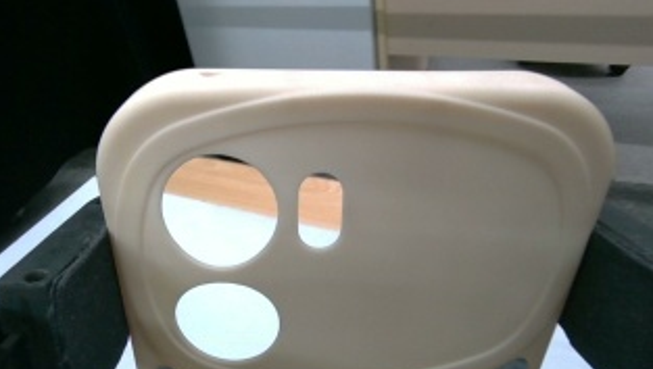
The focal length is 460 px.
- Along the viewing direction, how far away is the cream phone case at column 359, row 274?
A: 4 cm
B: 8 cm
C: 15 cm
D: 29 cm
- B: 8 cm
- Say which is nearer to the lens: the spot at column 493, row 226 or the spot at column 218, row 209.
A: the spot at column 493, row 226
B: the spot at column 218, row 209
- A: the spot at column 493, row 226
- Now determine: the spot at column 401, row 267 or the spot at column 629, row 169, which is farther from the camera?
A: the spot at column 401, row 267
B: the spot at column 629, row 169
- B: the spot at column 629, row 169
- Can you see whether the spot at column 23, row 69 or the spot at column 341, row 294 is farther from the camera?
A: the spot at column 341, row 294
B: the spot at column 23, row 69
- B: the spot at column 23, row 69
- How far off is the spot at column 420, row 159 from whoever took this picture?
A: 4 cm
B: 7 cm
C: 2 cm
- B: 7 cm
